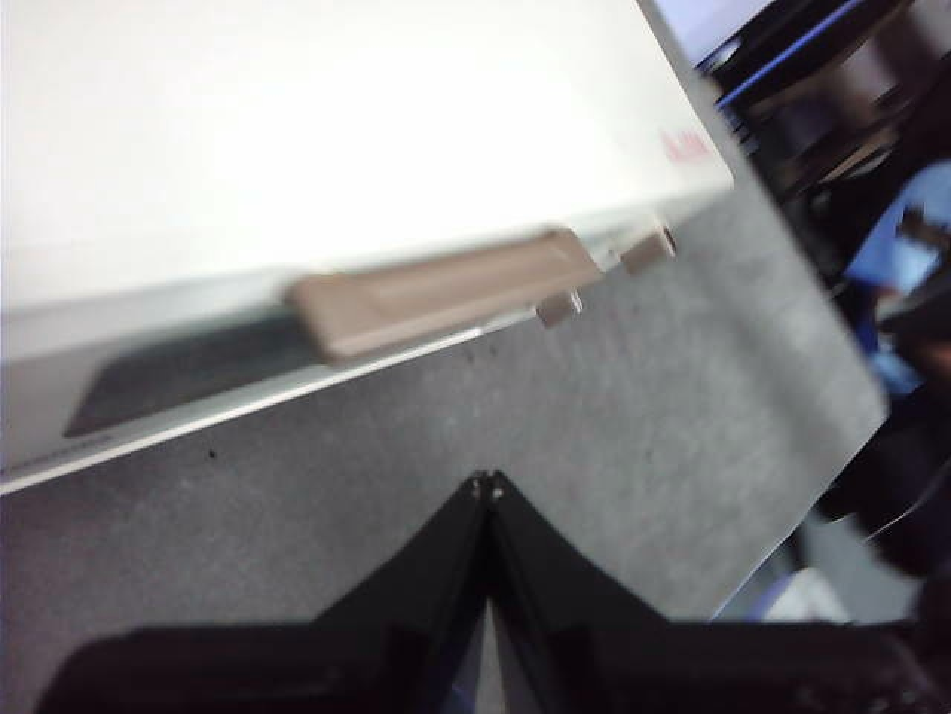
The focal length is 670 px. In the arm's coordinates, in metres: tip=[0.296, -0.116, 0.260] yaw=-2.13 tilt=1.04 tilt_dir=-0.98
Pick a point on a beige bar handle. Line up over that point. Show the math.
Beige bar handle: at (354, 313)
Spot straight below the gripper: (168, 672)
Offset right in the image: about -0.011 m (as if seen from straight overhead; perspective puts the point's pixel right of the landing spot)
Offset up in the image: about 0.072 m
Image right, in the arm's axes = (cos(yaw), sin(yaw)) = (cos(-2.13), sin(-2.13)) = (-0.531, -0.848)
Image up, in the arm's axes = (-sin(yaw), cos(yaw)) = (0.848, -0.531)
Move = offset right * image right + offset up * image up = -0.011 * (-0.531, -0.848) + 0.072 * (0.848, -0.531) = (0.067, -0.029) m
Target = tip + move = (0.296, -0.116) + (0.067, -0.029) = (0.363, -0.145) m
Distance to move = sqrt(0.067^2 + (-0.029)^2) = 0.073 m
Lined up before moving (within 0.02 m)? 0.073 >= 0.02, so no
